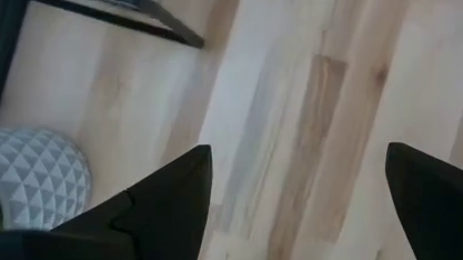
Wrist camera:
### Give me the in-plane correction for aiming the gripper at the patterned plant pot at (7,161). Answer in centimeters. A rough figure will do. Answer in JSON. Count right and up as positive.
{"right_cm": -22, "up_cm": -9}

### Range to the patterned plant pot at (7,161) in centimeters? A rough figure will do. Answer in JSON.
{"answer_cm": 29}

